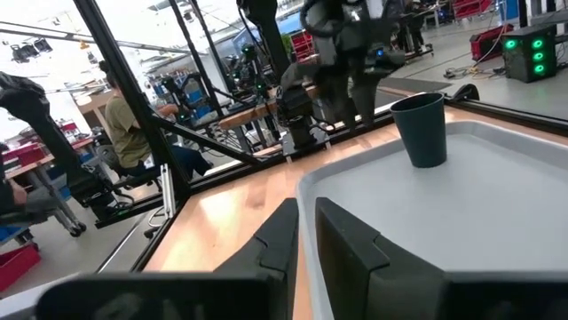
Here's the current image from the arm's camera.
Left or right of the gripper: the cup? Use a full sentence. From the hand's current position, the cup is to the right.
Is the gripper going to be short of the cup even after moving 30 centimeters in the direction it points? yes
